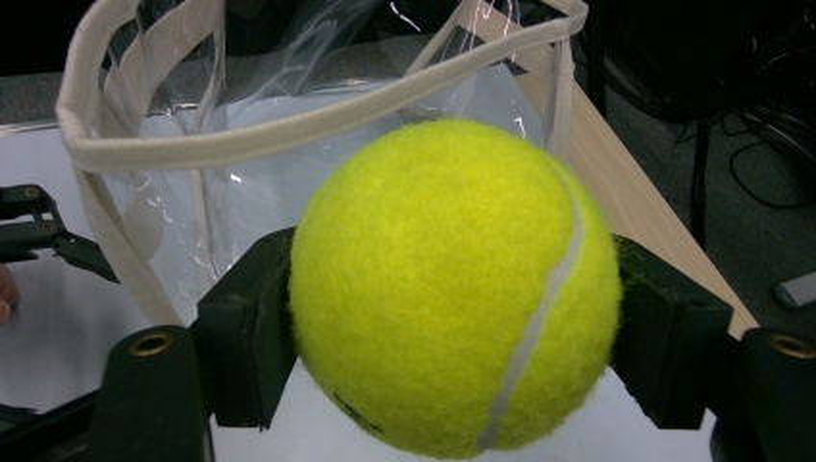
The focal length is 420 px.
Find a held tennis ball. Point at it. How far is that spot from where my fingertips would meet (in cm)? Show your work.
Where the fingertips would meet: pixel (440, 262), depth ~ 11.2 cm
Held tennis ball: pixel (453, 289), depth ~ 4.9 cm
Ahead = object depth - fingertip depth = 4.9 - 11.2 = -6.3 cm
Right of the fingertips ~ -0.4 cm
Down from the fingertips ~ -0.2 cm
Distance = sqrt(ahead**2 + right**2 + down**2) = sqrt((-6.3)**2 + (-0.4)**2 + (-0.2)**2) = 6.3 cm
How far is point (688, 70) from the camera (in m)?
1.329
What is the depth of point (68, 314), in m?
0.291
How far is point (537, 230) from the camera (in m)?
0.051
